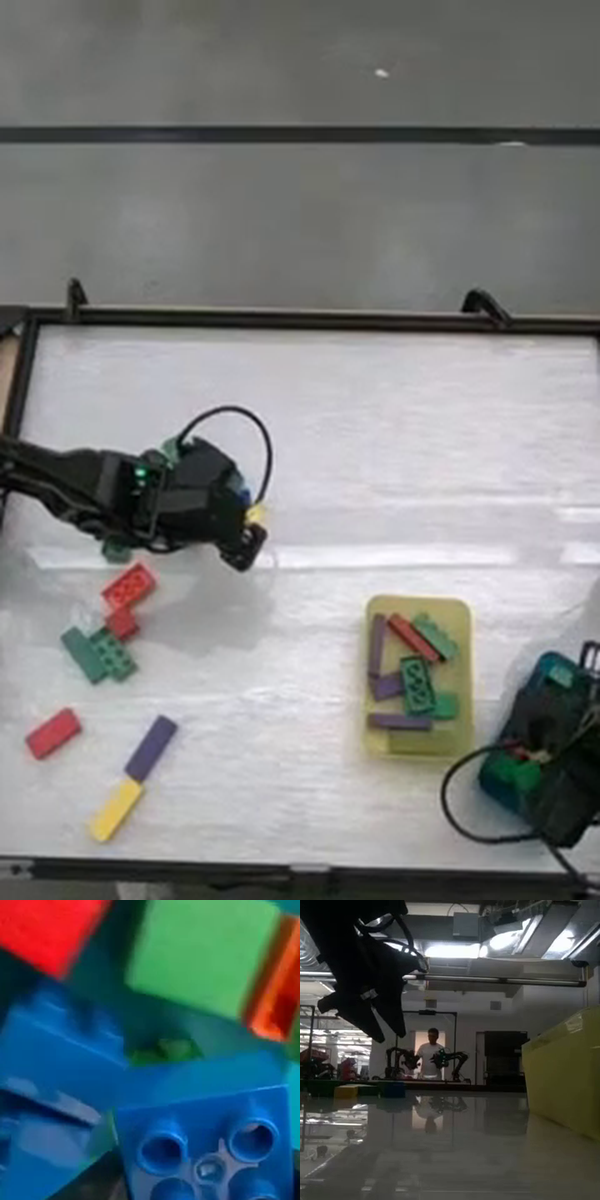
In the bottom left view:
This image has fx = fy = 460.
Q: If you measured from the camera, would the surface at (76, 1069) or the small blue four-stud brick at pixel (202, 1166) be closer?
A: The small blue four-stud brick at pixel (202, 1166).
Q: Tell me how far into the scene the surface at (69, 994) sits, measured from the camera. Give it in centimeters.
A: Roughly 12 centimeters from the viewpoint.
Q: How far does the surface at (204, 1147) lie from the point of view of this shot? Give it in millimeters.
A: Close to 84 millimeters.
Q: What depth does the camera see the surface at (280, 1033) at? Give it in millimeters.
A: The surface at (280, 1033) sits about 129 millimeters away.
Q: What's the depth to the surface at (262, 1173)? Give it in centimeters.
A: 8 centimeters or so.
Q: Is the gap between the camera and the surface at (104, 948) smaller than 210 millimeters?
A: yes
